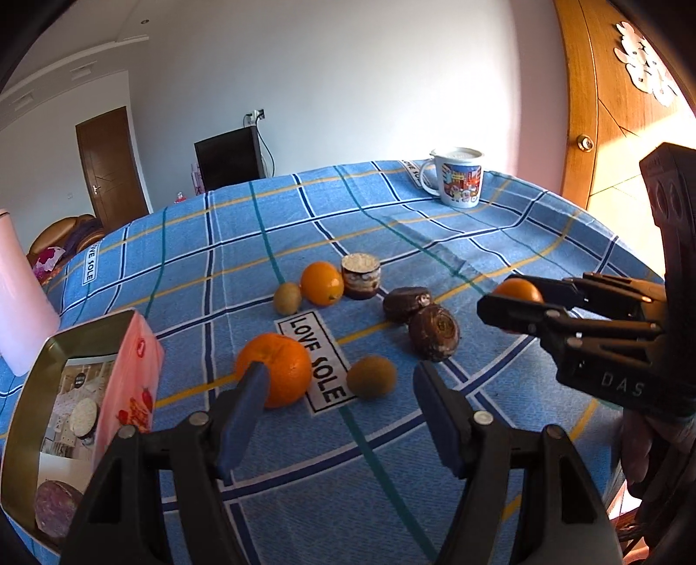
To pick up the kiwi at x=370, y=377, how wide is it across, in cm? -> I'd estimate 3.0 cm.
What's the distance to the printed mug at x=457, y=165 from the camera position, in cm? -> The camera is 36.2 cm from the printed mug at x=457, y=165.
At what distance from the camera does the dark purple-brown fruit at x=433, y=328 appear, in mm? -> Estimated at 163 mm.
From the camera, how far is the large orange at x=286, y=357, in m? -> 0.143 m from the camera.
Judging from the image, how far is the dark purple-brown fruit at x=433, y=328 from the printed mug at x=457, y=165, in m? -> About 0.332 m apart.
